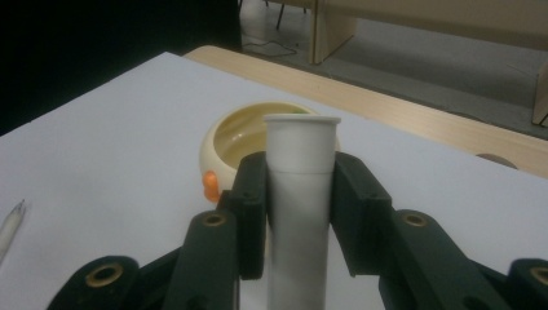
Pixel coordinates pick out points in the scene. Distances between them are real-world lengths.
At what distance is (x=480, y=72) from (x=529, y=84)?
0.799ft

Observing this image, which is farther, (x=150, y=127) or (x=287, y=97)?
(x=287, y=97)

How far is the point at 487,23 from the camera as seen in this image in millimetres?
1223

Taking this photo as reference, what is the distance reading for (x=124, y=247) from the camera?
0.25 meters

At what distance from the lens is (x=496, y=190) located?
273 mm

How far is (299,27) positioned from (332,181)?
7.966 feet

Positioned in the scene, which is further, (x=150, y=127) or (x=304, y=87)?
(x=304, y=87)

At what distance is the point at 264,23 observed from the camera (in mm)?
2360

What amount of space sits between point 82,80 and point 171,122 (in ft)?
1.60

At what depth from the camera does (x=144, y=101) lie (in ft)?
1.36

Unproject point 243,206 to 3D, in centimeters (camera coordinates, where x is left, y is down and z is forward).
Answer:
(0.7, 1.2, 6.5)

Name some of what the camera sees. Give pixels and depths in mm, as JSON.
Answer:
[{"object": "white tube", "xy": [300, 194], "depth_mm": 80}, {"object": "holder", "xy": [242, 137], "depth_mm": 232}]

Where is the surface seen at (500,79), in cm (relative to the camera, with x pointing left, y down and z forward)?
(-132.9, -44.8, 162.2)

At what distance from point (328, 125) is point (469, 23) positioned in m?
1.59

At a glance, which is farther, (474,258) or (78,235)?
(78,235)

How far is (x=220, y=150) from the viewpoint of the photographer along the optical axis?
21.4 centimetres

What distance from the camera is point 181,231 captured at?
260 mm

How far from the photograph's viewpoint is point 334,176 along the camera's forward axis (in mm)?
85
